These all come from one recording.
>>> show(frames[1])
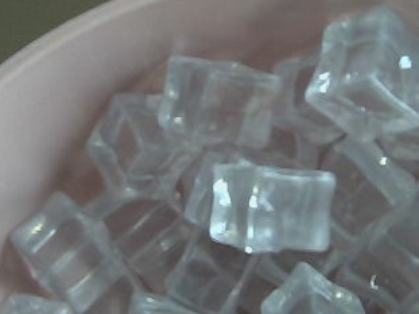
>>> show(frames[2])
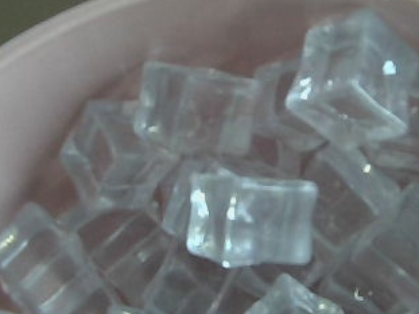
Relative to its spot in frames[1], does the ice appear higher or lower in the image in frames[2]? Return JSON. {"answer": "higher"}
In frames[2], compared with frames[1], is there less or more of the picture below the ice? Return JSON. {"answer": "more"}
